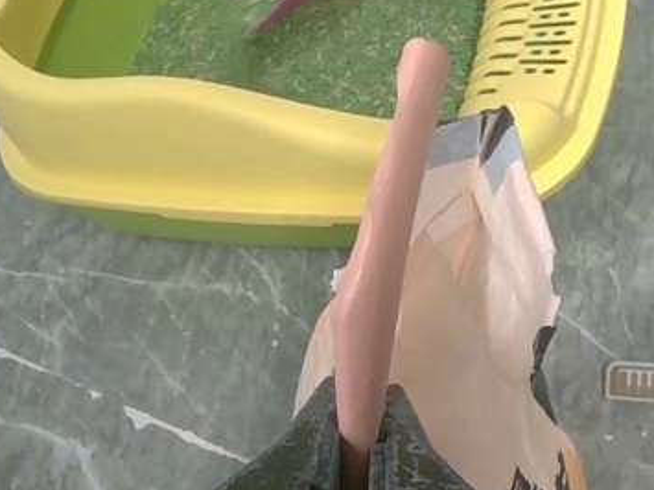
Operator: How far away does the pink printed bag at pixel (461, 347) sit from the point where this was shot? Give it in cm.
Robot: 18.4
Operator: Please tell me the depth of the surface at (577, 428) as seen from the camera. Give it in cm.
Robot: 39.5
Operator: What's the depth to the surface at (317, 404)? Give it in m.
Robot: 0.131
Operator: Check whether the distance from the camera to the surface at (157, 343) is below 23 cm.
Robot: no
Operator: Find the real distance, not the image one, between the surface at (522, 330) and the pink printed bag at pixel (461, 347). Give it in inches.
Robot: 1.2
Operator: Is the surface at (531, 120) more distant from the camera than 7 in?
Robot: yes
